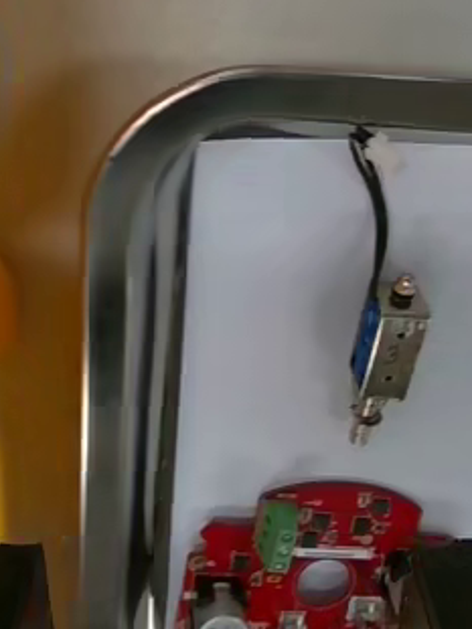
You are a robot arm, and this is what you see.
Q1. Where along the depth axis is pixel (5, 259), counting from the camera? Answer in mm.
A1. Roughly 208 millimeters

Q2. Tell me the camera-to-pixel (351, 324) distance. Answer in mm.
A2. Roughly 229 millimeters

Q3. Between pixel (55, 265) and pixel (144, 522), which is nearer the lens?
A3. Pixel (55, 265)

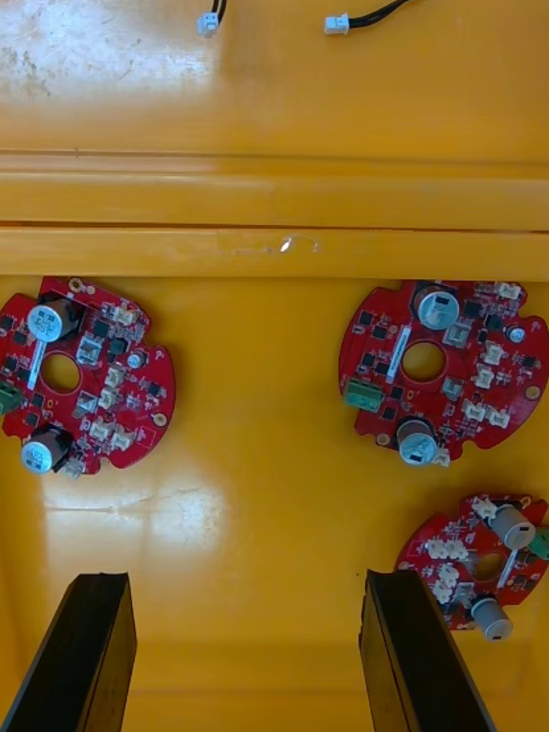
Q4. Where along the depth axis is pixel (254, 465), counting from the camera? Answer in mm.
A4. Roughly 262 millimeters

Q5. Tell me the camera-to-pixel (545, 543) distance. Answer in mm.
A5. Roughly 268 millimeters

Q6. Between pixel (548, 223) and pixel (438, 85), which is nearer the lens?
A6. Pixel (548, 223)

